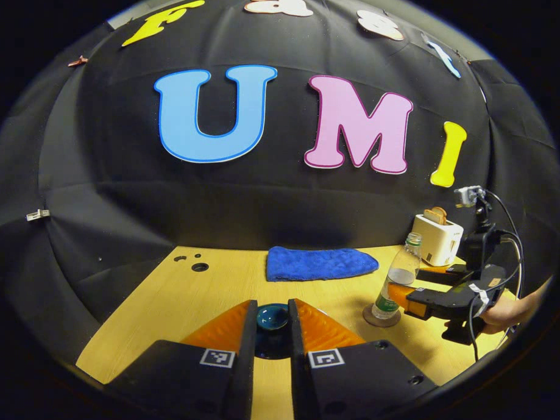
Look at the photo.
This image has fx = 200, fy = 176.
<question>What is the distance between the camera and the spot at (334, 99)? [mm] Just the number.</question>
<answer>443</answer>
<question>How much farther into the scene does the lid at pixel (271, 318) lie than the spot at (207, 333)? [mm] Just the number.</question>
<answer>32</answer>
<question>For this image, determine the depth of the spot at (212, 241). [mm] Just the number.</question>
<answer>635</answer>
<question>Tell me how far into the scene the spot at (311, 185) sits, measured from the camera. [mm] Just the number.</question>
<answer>550</answer>
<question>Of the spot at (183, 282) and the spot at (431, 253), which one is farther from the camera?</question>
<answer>spot at (431, 253)</answer>
